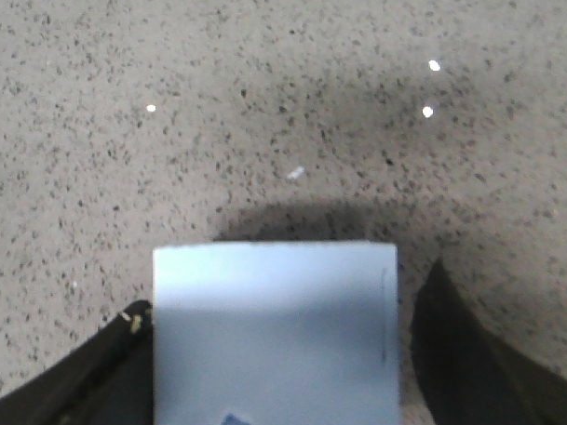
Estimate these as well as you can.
| Euclidean distance pixel (555, 180) to pixel (154, 239) (centimeters) | 14.7 |
| depth at pixel (154, 239) (centimeters) | 17.3 |
| closer: pixel (555, 180) or pixel (279, 333) | pixel (279, 333) |
| camera proximity pixel (284, 353) vs pixel (231, 203) | pixel (284, 353) |
| depth to pixel (83, 324) (centimeters) | 17.3 |
| pixel (348, 220) depth (from camera) (centimeters) | 16.9 |
